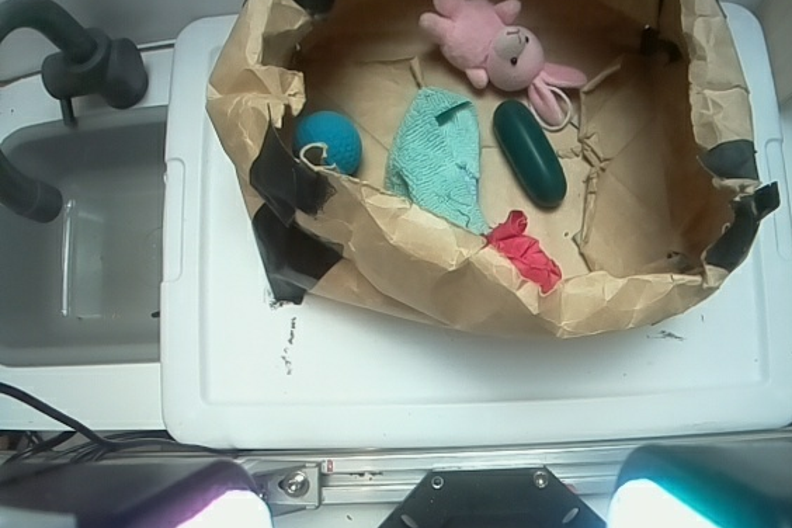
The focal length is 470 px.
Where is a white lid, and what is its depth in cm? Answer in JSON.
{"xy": [478, 374], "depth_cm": 28.9}
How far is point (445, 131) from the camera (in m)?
0.279
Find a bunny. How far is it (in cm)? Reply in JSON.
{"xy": [493, 41], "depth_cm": 27.3}
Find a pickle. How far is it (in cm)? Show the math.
Location: (528, 150)
Edge pixels: (502, 103), (557, 206)
Apparent size = √((557 - 502)² + (206 - 103)²) = 117 px
True size ≈ 7.3 cm
Distance from the camera = focal length · true size / apparent size = 470 · 7.3 / 117 = 29.3 cm
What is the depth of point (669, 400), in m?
0.286
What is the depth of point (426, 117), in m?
0.274
